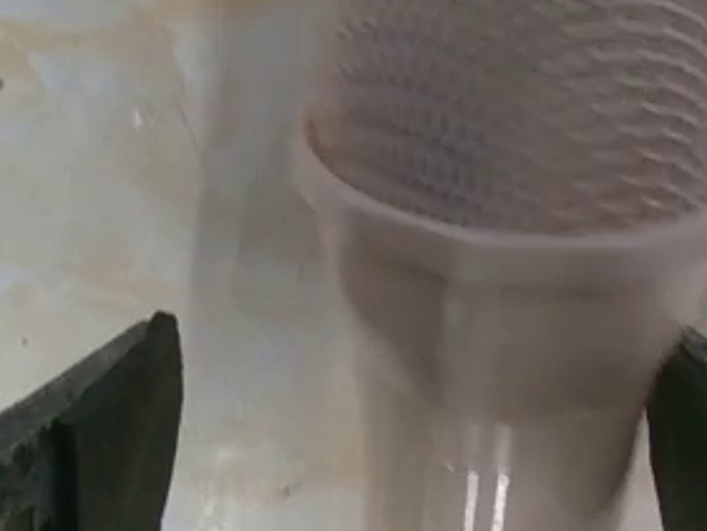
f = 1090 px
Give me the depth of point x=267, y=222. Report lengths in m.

From the lens, point x=267, y=222 is about 0.16 m away.

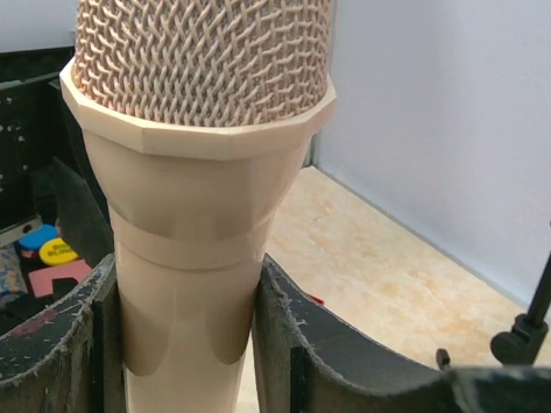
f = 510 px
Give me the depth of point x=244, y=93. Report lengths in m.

From the lens, point x=244, y=93 is about 0.08 m away.

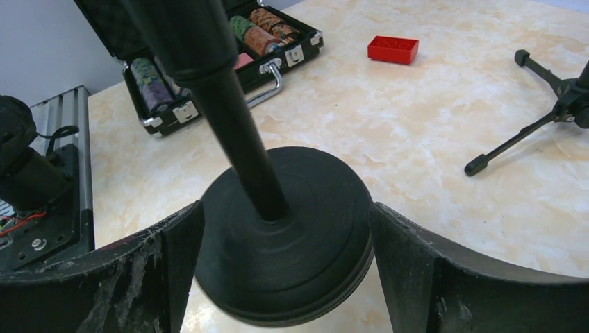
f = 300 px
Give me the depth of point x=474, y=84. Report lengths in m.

From the lens, point x=474, y=84 is about 0.37 m away.

